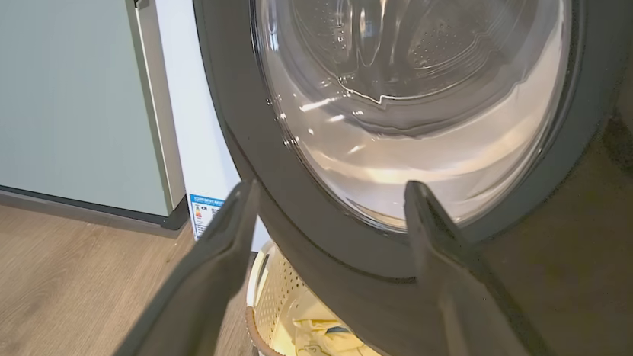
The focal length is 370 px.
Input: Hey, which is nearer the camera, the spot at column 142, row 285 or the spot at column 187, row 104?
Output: The spot at column 187, row 104
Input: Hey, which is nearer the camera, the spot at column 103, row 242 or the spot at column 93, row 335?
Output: The spot at column 93, row 335
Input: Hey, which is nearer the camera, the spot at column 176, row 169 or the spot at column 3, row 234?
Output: The spot at column 176, row 169
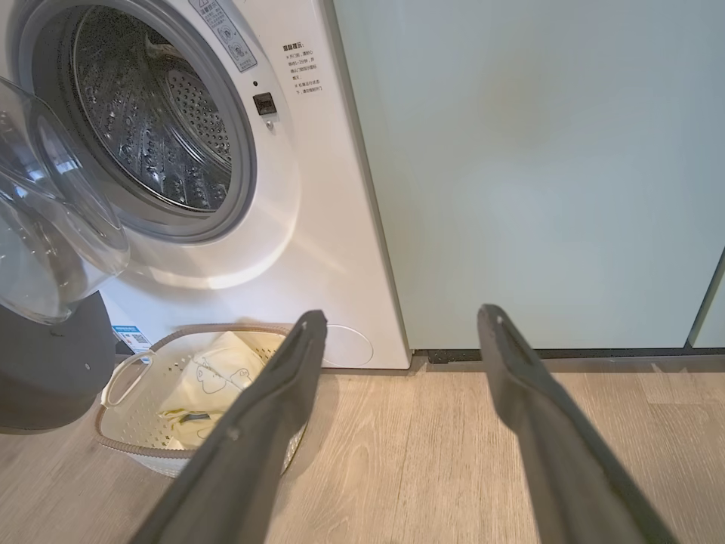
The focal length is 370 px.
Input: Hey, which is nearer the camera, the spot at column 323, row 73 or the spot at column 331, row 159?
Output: The spot at column 323, row 73
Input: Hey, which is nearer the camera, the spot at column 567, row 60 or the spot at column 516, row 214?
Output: The spot at column 567, row 60
